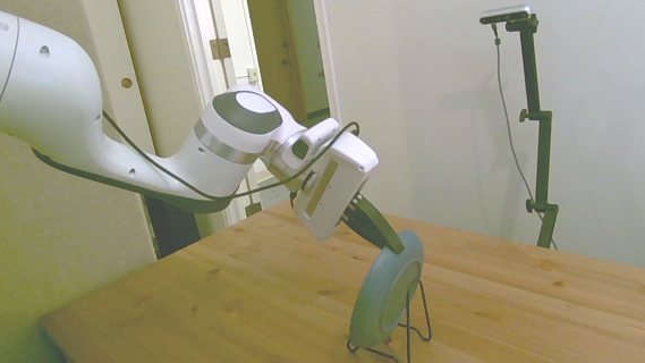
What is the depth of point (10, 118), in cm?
40.1
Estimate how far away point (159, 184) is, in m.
0.563
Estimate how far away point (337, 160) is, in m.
0.602
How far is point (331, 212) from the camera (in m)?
0.658
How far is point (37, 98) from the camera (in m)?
0.402
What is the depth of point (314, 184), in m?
0.658
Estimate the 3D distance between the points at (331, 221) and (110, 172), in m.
0.303
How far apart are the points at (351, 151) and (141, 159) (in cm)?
26.7
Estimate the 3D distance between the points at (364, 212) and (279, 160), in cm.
14.4
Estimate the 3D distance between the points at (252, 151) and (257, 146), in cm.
0.9
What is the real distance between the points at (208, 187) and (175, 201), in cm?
4.6
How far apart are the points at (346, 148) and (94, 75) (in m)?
0.296
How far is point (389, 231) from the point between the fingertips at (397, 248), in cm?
2.7
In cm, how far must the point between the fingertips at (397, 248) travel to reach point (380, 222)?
4.5
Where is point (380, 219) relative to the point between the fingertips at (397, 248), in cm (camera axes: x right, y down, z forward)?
-2.4, -4.2, 0.2
